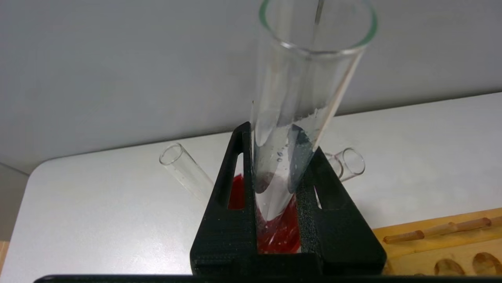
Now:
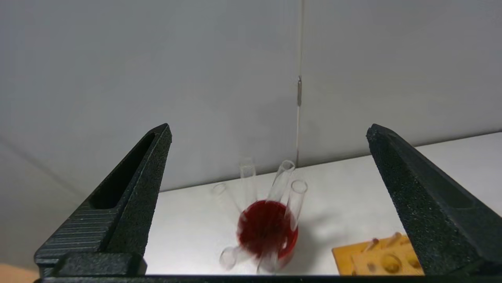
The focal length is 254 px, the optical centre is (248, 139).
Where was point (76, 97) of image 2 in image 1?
out of view
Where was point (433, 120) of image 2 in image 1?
[489, 62]
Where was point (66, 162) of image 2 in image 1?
out of view
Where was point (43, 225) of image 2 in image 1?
out of view
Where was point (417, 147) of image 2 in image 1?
[451, 101]
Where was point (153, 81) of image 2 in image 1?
out of view
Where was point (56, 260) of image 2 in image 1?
on the gripper
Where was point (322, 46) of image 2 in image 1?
out of view
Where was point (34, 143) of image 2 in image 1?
out of view
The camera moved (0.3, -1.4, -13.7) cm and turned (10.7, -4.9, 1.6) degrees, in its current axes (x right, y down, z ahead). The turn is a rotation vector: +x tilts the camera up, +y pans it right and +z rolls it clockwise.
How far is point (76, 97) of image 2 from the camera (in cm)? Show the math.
Match in image 1: out of view, so can't triangulate
Depth by eye ≈ 31.2 cm
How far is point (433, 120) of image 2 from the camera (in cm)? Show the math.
Match in image 1: (489, 62)
Lens distortion: small
Without the rotation = (489, 62) rotated by (-10.7, 4.9, -1.6) degrees = (520, 100)
Shift in x = 520 − 433 = 87 px
Pixels from centre = 520 − 248 = 272 px
Depth = (focal length × move right − pixels from centre × move ahead) ÷ shift = (254 × 0.3 − 272 × (-13.7)) ÷ 87 = (76.2 − (-3726.4)) ÷ 87 = 3802.6 ÷ 87 = 43.7 cm
